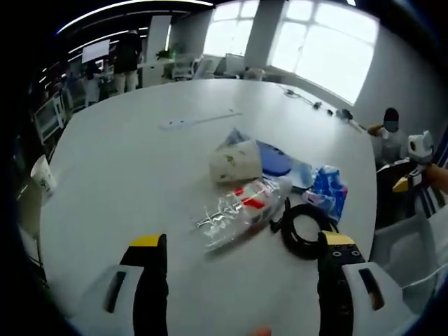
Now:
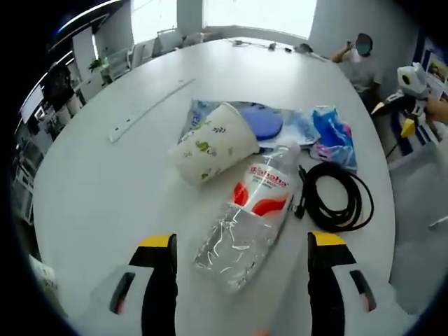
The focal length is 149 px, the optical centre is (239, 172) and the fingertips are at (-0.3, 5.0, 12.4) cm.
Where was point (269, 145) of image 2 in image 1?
[271, 178]
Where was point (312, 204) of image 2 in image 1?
[286, 228]
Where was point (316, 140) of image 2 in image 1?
[308, 187]
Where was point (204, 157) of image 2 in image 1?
[227, 165]
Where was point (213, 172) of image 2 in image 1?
[229, 177]
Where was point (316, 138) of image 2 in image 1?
[309, 185]
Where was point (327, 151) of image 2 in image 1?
[315, 197]
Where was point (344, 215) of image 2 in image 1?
[309, 246]
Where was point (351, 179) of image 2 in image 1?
[328, 225]
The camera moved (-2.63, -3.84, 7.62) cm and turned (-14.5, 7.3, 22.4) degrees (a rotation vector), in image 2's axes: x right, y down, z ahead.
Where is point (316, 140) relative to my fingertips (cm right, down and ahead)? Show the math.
Match in image 1: (308, 187)
Lens distortion: noticeable, but triangulation still works here
Without the rotation = (308, 187) rotated by (14.5, -7.3, -22.4) degrees = (281, 127)
Shift in x = 281 - 316 = -35 px
Pixels from centre = 281 - 239 = 42 px
Depth = (focal length * move right - pixels from centre * move ahead) / shift = (149 * (-2.63) - 42 * 7.62) / (-35) = (-391.87 - 320.04) / (-35) = -711.91 / (-35) = 20.3 cm
Right of the camera ~ 11.8 cm
Down from the camera ~ -5.0 cm
Offset = (right, down, depth) - fingertips = (11.8, -5.0, 20.3) - (-0.3, 5.0, 12.4) = (12.1, -10.0, 7.9) cm
Is that point where the fingertips would close? no
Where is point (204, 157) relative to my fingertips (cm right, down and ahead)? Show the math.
Match in image 1: (227, 165)
Lens distortion: small
Without the rotation = (227, 165) rotated by (14.5, -7.3, -22.4) degrees = (198, 136)
Shift in y = 136 - 157 = -21 px
Pixels from centre = 136 - 172 = -36 px
Depth = (focal length * move down - pixels from centre * move ahead) / shift = (149 * (-3.84) - (-36) * 7.62) / (-21) = (-572.16 - (-274.32)) / (-21) = -297.84 / (-21) = 14.2 cm
Right of the camera = (x - centre x) * depth / focal length = (204 - 239) * 14.2 / 149 = -3.3 cm
Down from the camera = (y - centre y) * depth / focal length = (157 - 172) * 14.2 / 149 = -1.4 cm
Offset = (right, down, depth) - fingertips = (-3.3, -1.4, 14.2) - (-0.3, 5.0, 12.4) = (-3.0, -6.4, 1.8) cm
Is that point where the fingertips would close? no
